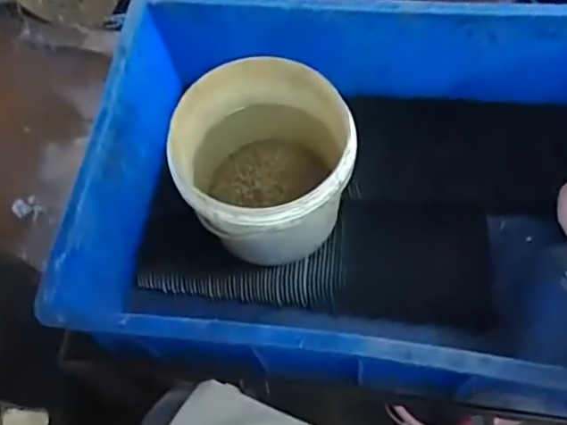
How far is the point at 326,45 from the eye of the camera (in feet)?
2.039

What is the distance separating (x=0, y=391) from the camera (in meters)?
0.905

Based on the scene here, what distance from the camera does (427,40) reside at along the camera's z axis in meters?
0.595

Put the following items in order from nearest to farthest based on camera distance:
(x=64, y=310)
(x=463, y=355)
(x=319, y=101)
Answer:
(x=463, y=355) < (x=64, y=310) < (x=319, y=101)

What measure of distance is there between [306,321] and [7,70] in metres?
1.352

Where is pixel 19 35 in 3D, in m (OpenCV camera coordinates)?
(-0.721, -0.483, 1.632)

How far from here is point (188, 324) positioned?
46.2 centimetres

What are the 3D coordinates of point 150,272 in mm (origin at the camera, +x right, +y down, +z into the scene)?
(-143, 65, 642)

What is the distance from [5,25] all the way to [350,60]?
4.503 feet

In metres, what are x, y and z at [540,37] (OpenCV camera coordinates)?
(0.243, -0.165, 0.566)

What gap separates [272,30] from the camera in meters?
0.620

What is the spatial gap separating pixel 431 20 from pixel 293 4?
5.30 inches

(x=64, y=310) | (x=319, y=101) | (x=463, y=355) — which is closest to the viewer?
(x=463, y=355)

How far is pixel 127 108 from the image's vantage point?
59.4 cm

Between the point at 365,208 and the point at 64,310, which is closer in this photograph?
the point at 64,310

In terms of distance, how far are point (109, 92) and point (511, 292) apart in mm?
437

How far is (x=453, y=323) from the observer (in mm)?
584

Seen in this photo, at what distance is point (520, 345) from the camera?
553mm

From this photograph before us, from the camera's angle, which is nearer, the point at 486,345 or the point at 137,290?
the point at 486,345

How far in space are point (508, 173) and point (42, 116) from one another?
4.179ft

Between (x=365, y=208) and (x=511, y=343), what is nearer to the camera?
(x=511, y=343)

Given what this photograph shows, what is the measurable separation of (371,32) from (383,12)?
4.1 cm

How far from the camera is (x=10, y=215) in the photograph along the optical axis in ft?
4.837
